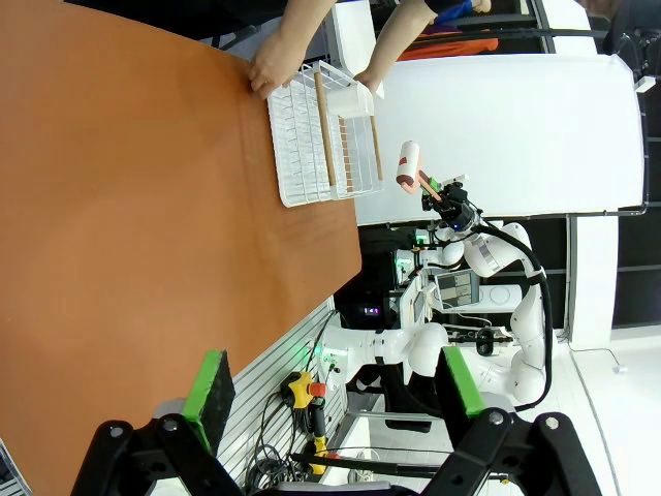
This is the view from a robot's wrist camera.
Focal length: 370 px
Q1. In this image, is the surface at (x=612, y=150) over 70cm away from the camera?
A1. yes

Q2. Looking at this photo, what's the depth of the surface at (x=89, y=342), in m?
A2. roughly 0.360m

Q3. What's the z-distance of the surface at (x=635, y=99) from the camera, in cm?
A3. roughly 151.6cm

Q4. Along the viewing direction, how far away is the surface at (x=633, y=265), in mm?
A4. roughly 3679mm

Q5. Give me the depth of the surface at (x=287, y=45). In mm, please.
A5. roughly 621mm

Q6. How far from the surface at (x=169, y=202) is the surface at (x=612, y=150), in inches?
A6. roughly 89.0in

